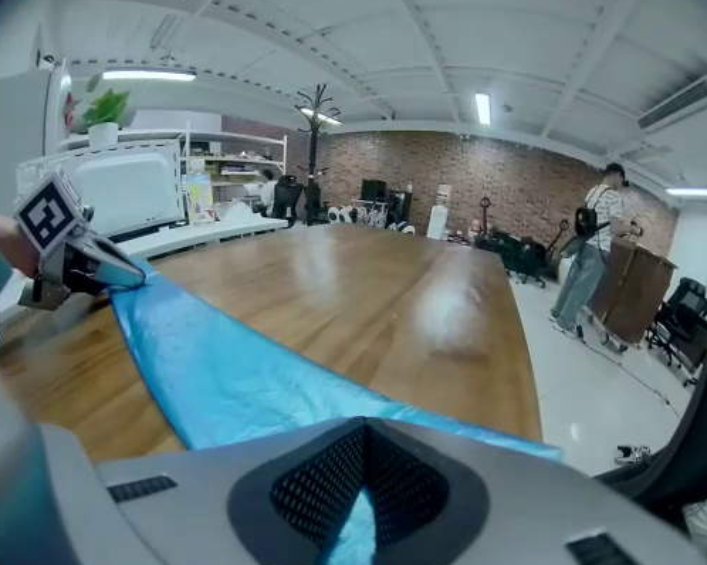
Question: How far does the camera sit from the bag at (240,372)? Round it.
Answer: 13 centimetres

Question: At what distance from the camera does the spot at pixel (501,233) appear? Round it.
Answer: 296 centimetres

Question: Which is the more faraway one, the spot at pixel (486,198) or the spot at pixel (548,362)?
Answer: the spot at pixel (486,198)

